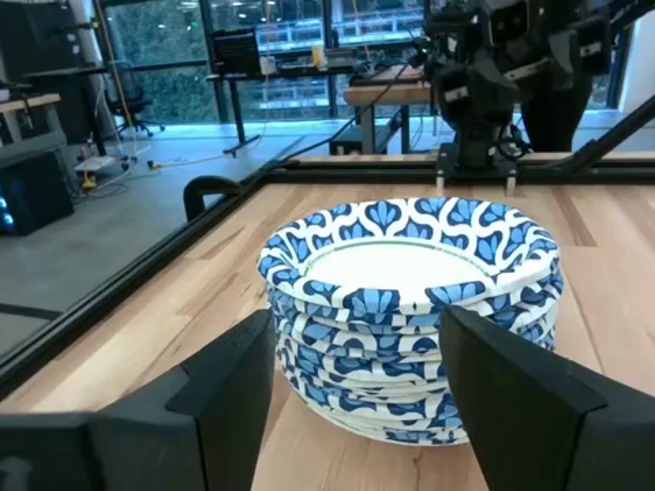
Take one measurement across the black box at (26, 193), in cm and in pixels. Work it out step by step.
True size ≈ 48.4 cm
Edge pixels: (13, 161), (40, 227)
Size in pixels = √((40 − 13)² + (227 − 161)²) = 71 px
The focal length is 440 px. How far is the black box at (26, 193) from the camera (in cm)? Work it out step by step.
Distance = focal length × true size ÷ size in pixels = 440 × 48.4 ÷ 71 = 299.9 cm
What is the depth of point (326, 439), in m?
0.29
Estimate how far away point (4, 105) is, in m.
2.50
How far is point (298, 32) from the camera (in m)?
3.56
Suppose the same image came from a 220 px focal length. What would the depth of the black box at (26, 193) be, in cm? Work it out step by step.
Distance = focal length × true size ÷ size in pixels = 220 × 48.4 ÷ 71 = 150.0 cm
